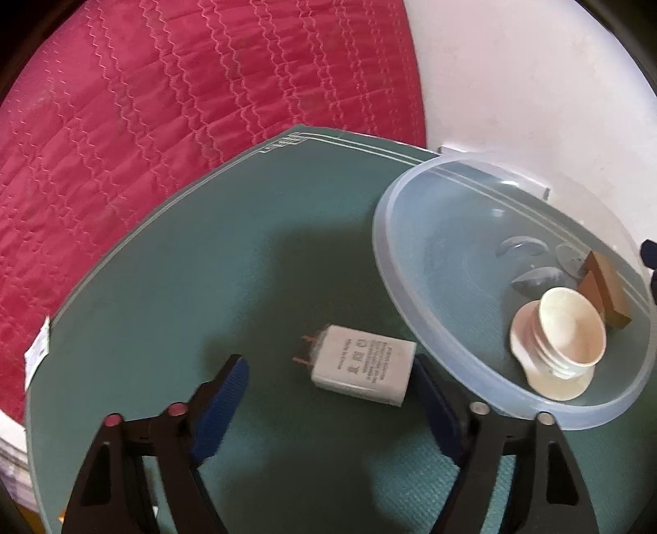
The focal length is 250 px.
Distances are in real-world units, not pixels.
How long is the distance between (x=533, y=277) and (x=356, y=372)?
0.137 meters

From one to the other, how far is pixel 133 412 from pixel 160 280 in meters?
0.134

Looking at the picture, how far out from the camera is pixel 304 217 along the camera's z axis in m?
0.221

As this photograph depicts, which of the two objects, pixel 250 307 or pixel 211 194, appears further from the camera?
pixel 211 194

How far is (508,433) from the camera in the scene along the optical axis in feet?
0.180

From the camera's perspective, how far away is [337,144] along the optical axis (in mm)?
315

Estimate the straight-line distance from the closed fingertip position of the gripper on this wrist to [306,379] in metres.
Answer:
0.019

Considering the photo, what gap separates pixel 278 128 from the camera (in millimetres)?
438

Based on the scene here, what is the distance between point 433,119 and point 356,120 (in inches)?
14.06

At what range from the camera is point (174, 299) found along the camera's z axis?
0.635 feet

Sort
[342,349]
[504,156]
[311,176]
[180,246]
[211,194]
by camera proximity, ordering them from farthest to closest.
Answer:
[504,156]
[211,194]
[311,176]
[180,246]
[342,349]

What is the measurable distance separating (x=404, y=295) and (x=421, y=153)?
24.1 centimetres

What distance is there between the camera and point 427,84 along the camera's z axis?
576 mm

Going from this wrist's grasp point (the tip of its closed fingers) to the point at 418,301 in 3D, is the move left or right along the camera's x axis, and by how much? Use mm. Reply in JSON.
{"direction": "right", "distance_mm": 39}

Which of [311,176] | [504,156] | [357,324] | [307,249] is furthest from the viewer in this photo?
[504,156]

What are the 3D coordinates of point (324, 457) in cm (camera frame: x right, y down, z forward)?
(-0.3, 8.2, 10.3)

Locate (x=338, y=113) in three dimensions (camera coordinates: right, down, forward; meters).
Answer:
(0.018, -0.411, 0.491)

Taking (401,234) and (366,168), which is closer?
(401,234)

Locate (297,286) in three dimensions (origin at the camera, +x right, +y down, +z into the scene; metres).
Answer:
(-0.022, -0.002, 0.173)

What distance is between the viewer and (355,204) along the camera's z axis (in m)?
0.218

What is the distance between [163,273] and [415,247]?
0.785ft

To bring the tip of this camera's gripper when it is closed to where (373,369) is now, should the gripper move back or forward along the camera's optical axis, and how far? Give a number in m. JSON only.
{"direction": "back", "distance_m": 0.027}

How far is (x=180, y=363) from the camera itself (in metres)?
0.153

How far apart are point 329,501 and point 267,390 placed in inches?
2.76

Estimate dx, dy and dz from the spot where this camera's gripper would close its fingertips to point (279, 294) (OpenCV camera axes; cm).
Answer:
(-3.4, -3.1, 4.1)

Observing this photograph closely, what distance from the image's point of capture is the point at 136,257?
10.32 inches

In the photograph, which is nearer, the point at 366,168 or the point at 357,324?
the point at 357,324
